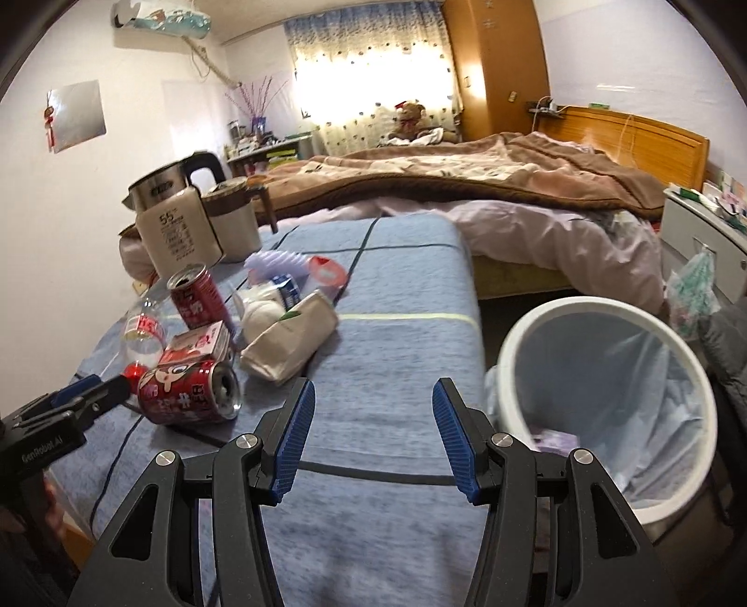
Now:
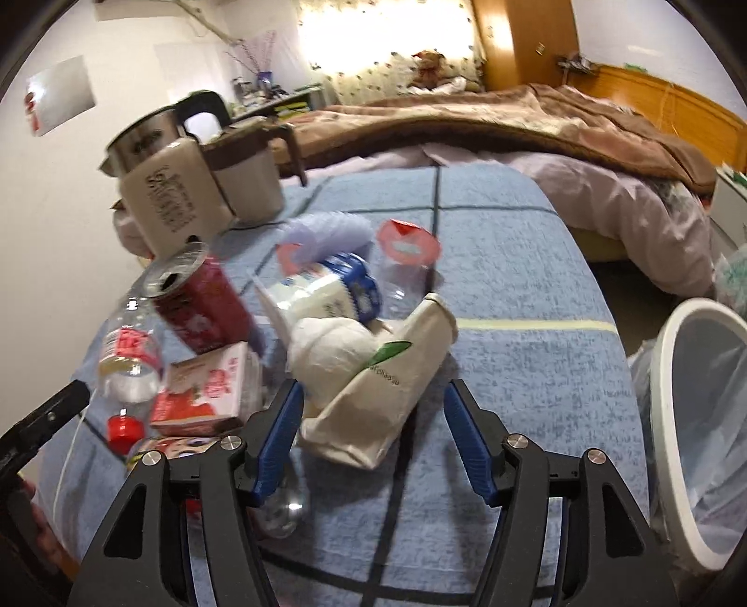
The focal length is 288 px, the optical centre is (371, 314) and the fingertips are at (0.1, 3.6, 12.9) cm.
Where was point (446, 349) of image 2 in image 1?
[331, 326]
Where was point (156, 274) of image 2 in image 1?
[172, 279]
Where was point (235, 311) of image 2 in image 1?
[218, 304]
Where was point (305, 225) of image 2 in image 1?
[260, 256]
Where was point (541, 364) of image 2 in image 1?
[395, 337]
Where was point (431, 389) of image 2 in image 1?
[321, 348]
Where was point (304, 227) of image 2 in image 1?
[259, 258]
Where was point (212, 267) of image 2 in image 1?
[207, 277]
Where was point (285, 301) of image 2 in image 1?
[246, 298]
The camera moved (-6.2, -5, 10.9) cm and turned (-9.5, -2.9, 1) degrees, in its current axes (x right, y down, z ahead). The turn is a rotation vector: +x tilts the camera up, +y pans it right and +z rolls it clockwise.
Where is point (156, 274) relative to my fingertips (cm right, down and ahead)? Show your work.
Match in image 1: (172, 279)
Lens distortion: noticeable, but triangulation still works here
With the camera's turn undone = (172, 279) rotated by (9.5, 2.9, -1) degrees = (186, 235)
Parallax in y = 235 - 274 = -39 px
Pixels from centre = 235 - 314 = -79 px
Depth = (focal length * move down - pixels from centre * move ahead) / parallax = (288 * (-5) - (-79) * 10.9) / (-39) = (-1440 - (-861.1)) / (-39) = -578.9 / (-39) = 14.8 cm
Right of the camera ~ -14.0 cm
Down from the camera ~ -2.6 cm
Offset = (right, down, depth) - fingertips = (-14.0, -2.6, 14.8) - (0.1, 3.6, 12.9) = (-14.1, -6.2, 1.9) cm
Between the fingers? no
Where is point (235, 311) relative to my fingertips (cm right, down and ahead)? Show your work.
Match in image 1: (218, 304)
Lens distortion: noticeable, but triangulation still works here
With the camera's turn undone = (218, 304) rotated by (9.5, 2.9, -1) degrees = (233, 259)
Parallax in y = 259 - 311 = -52 px
Pixels from centre = 259 - 314 = -55 px
Depth = (focal length * move down - pixels from centre * move ahead) / parallax = (288 * (-5) - (-55) * 10.9) / (-52) = (-1440 - (-599.5)) / (-52) = -840.5 / (-52) = 16.2 cm
Right of the camera ~ -8.3 cm
Down from the camera ~ -0.2 cm
Offset = (right, down, depth) - fingertips = (-8.3, -0.2, 16.2) - (0.1, 3.6, 12.9) = (-8.4, -3.8, 3.3) cm
Between the fingers? no
